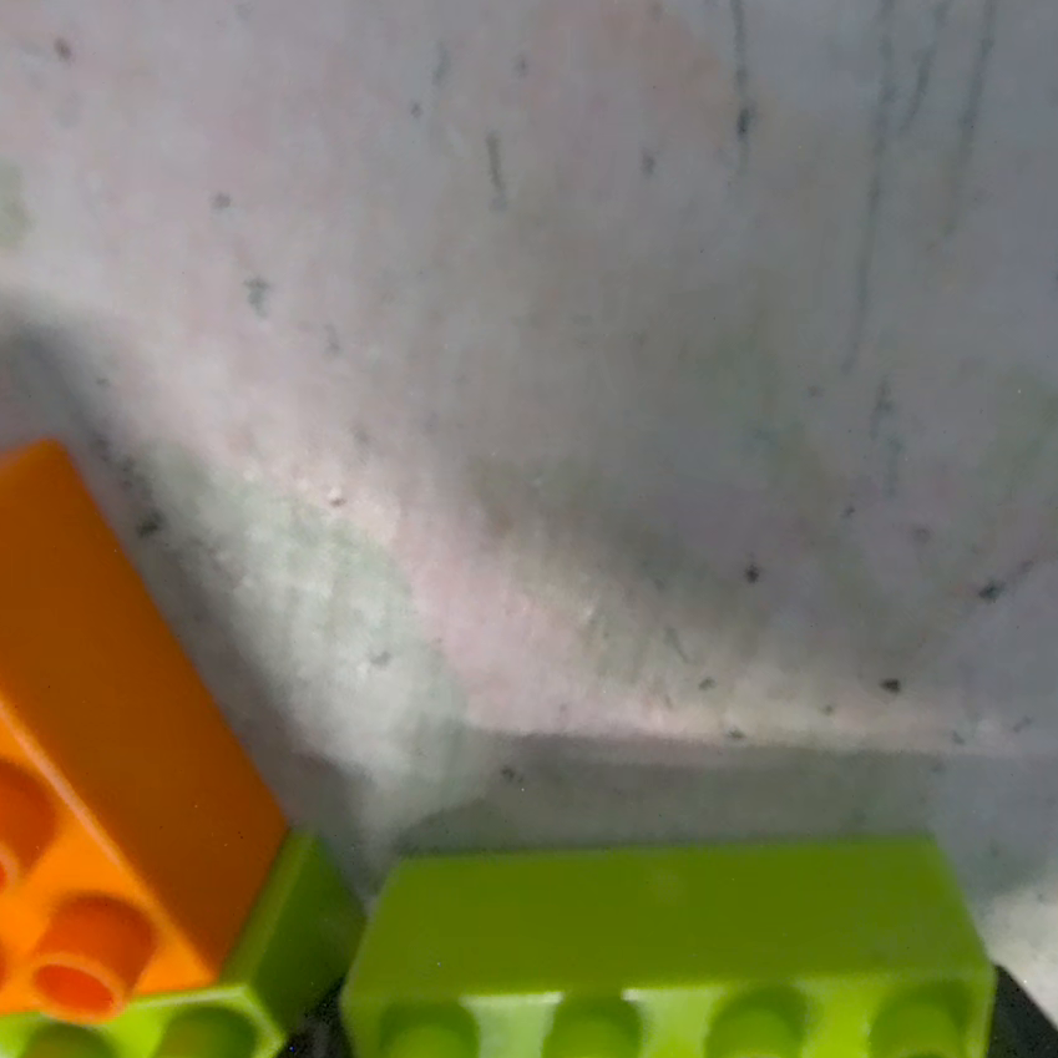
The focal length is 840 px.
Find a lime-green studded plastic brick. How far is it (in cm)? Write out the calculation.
Location: (683, 1031)
Opposite edges: (357, 1056), (987, 1032)
Apparent span = √((987 - 357)² + (1056 - 1032)²) = 630 px
Actual span ≈ 6.0 cm
Distance from the camera = focal length · actual span / apparent span = 840 · 6.0 / 630 = 8.0 cm
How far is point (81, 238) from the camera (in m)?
0.070
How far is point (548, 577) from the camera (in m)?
0.084
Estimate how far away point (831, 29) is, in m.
0.061
